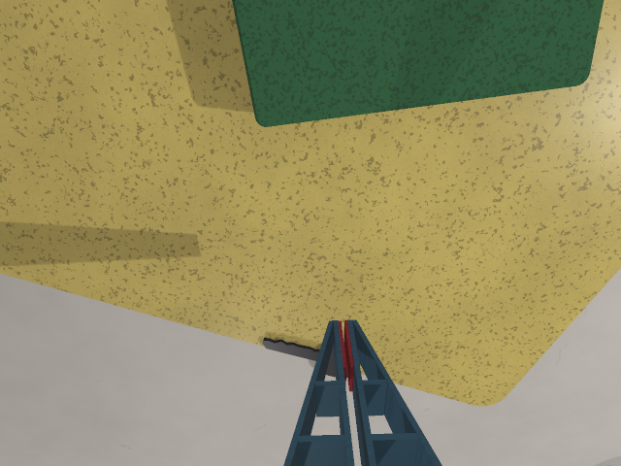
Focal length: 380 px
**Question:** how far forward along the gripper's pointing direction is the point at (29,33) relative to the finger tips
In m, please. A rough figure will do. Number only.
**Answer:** 0.06

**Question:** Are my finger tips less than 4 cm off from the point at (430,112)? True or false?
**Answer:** False.

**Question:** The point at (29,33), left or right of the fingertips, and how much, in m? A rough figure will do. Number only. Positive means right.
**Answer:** -0.12

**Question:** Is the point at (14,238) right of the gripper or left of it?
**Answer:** left

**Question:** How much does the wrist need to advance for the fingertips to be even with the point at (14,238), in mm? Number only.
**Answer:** 64

